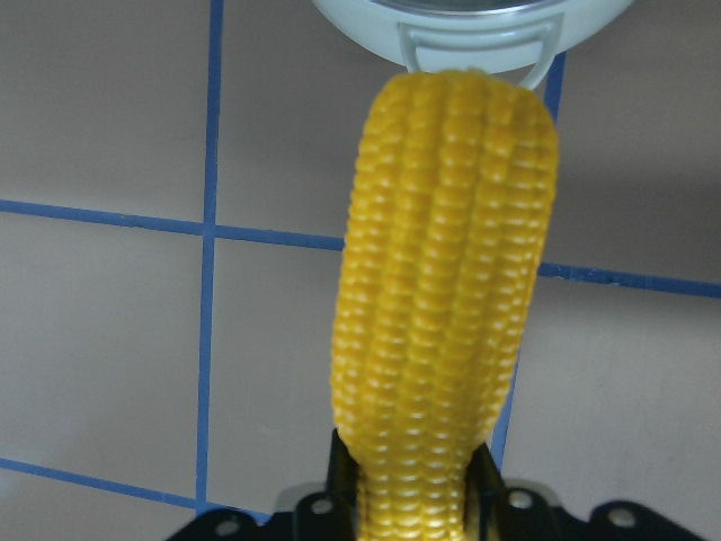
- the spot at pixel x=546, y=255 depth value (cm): 36
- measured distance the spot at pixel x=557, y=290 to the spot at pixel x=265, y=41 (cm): 27
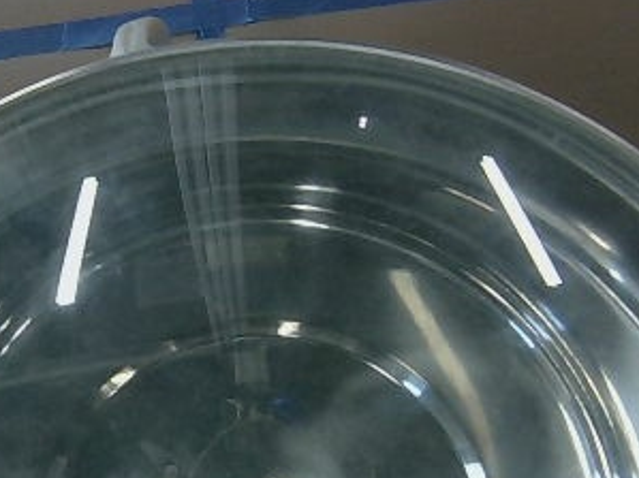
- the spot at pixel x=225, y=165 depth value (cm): 22
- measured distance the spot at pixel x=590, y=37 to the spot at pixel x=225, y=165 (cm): 17
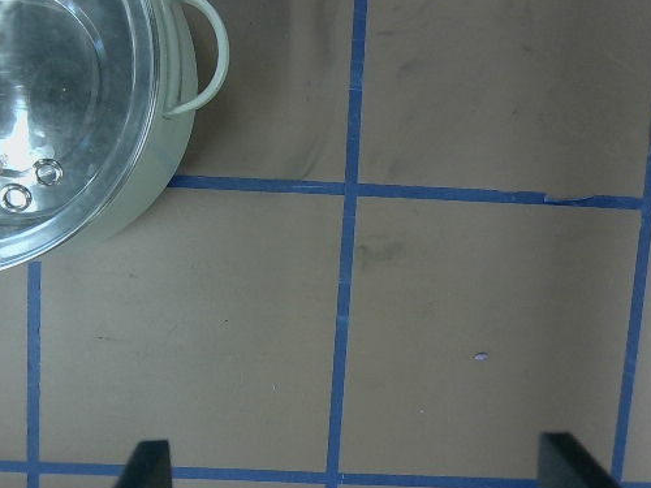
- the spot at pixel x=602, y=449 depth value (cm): 51
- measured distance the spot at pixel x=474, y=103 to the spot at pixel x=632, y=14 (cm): 14
